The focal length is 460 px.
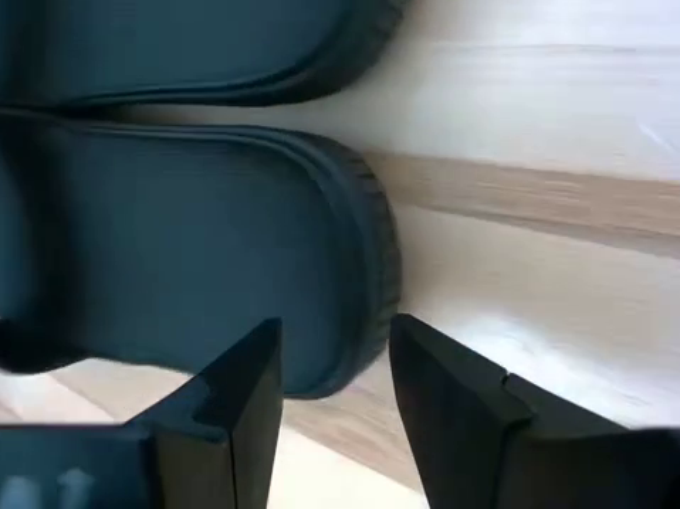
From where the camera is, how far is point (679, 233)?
0.358 ft

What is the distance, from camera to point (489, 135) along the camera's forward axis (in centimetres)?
12.4

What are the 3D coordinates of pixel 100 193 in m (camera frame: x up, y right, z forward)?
(0.023, -0.090, 0.164)

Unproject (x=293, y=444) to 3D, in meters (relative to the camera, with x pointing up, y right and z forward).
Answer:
(-0.072, -0.018, 0.173)

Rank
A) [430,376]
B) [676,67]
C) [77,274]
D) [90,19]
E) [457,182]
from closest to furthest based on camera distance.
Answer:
1. [430,376]
2. [676,67]
3. [457,182]
4. [90,19]
5. [77,274]

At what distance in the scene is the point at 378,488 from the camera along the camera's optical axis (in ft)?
0.518

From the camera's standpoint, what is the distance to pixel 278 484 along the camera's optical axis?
179mm

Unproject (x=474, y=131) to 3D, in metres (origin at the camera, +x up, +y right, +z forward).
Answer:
(0.033, 0.035, 0.125)

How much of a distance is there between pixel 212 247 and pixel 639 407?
0.125 meters

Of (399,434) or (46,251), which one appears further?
(46,251)

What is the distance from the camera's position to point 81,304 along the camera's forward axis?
0.180 metres

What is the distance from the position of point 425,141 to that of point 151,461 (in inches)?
4.55

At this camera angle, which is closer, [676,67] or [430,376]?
[430,376]

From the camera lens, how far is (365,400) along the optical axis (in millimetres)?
155

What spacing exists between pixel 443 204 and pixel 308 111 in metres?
0.052

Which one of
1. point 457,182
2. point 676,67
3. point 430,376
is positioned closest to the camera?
point 430,376

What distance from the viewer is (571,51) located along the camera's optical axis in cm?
11.2

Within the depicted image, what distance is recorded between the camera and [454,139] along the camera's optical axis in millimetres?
128

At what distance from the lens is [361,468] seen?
0.160 m

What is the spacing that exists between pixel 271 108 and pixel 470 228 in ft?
0.247

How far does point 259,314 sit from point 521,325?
0.075 m

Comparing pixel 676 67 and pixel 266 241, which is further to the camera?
pixel 266 241

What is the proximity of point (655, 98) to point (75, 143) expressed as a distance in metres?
0.178
